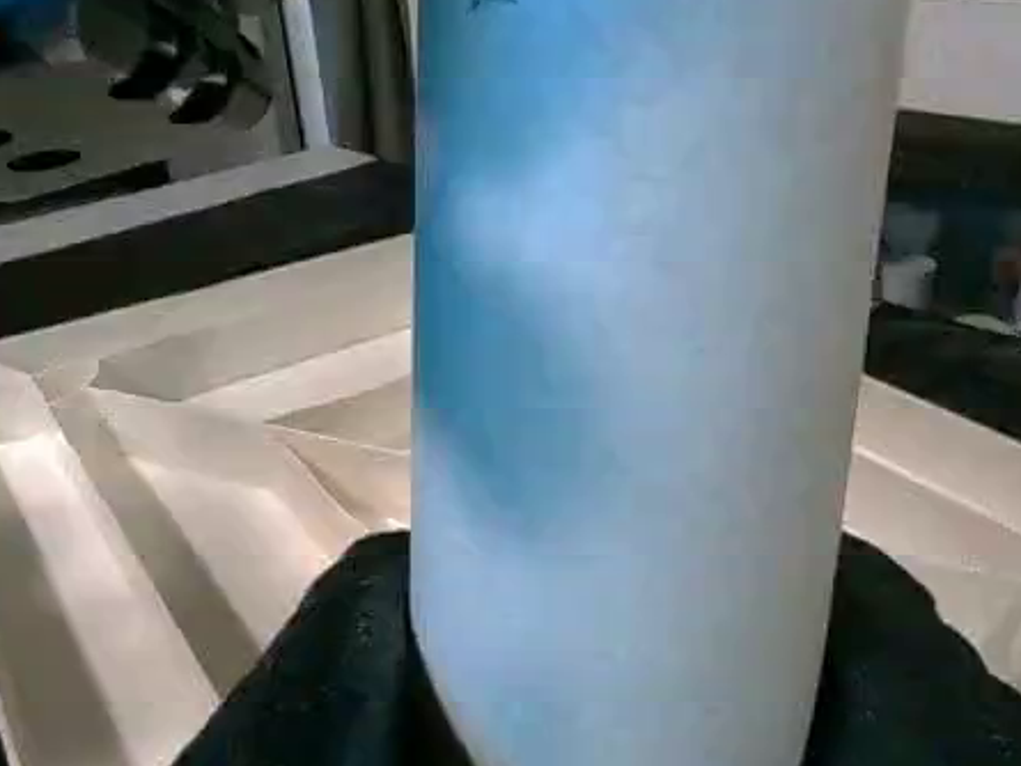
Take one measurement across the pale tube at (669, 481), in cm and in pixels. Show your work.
Actual size ≈ 3.7 cm
Opposite edges: (417, 477), (843, 484)
Apparent size = sqrt((843 - 417)^2 + (484 - 477)^2) = 426 px
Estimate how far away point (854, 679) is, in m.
0.080
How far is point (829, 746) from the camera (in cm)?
8.1
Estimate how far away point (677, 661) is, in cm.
7.3
